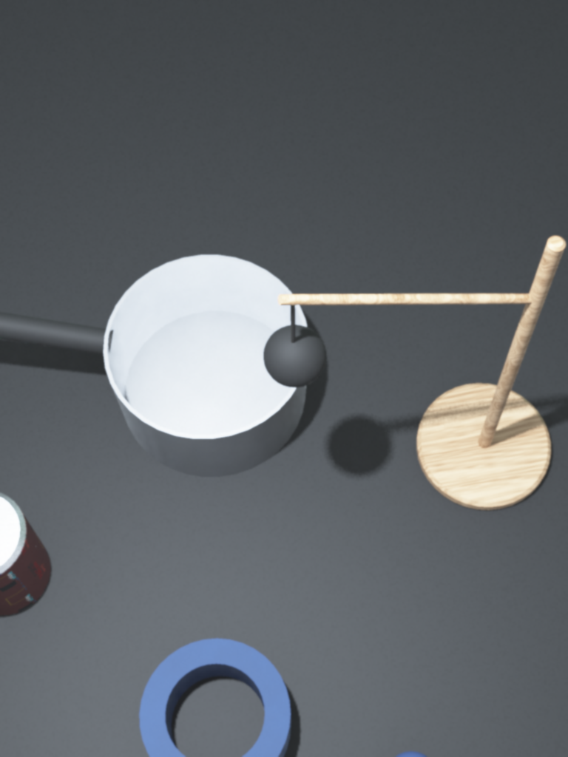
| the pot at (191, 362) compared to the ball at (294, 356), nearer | the ball |
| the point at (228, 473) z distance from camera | 1055 mm |
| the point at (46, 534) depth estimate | 1039 mm |
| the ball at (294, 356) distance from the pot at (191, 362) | 313 mm |
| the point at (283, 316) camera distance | 1069 mm |
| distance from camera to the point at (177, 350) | 1107 mm |
